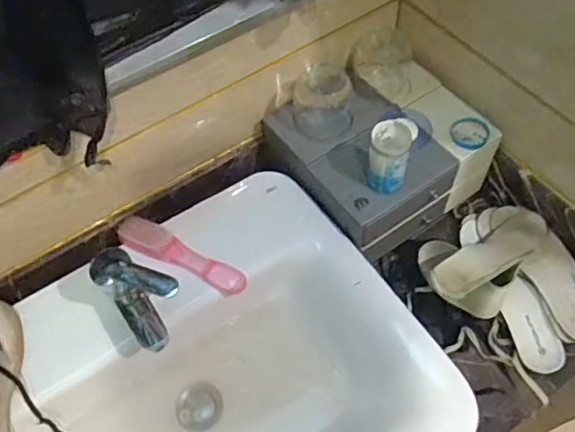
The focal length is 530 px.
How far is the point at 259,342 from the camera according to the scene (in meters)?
0.723

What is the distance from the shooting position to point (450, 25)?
0.734 metres

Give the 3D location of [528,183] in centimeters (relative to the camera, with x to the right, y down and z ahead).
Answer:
(34.5, -4.7, 75.5)

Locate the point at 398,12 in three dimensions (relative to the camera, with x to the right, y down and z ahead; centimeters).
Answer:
(16.6, -30.4, 79.2)

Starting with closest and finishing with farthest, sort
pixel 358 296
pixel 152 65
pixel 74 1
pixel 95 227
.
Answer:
pixel 74 1, pixel 152 65, pixel 358 296, pixel 95 227

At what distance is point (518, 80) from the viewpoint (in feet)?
2.262

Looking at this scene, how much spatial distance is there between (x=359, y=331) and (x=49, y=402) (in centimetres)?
40.0

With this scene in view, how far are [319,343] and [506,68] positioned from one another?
17.22 inches

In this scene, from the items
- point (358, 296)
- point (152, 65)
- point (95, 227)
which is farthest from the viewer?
point (95, 227)

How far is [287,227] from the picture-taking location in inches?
28.97

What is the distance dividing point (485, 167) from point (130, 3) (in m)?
0.529

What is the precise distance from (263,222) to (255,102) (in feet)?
0.585

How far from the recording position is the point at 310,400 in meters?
0.683

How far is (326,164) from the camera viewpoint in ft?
2.364

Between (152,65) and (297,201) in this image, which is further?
(297,201)

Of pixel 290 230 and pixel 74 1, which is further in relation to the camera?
pixel 290 230

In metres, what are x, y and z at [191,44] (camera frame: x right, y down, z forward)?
(-0.112, -0.199, 0.615)

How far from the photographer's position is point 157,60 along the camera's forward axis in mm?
596

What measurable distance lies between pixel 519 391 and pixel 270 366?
329mm

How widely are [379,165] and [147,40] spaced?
0.303 meters

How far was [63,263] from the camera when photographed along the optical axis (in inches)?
29.34

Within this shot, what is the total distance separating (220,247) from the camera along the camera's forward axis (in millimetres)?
757

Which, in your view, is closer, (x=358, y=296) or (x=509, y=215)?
(x=358, y=296)
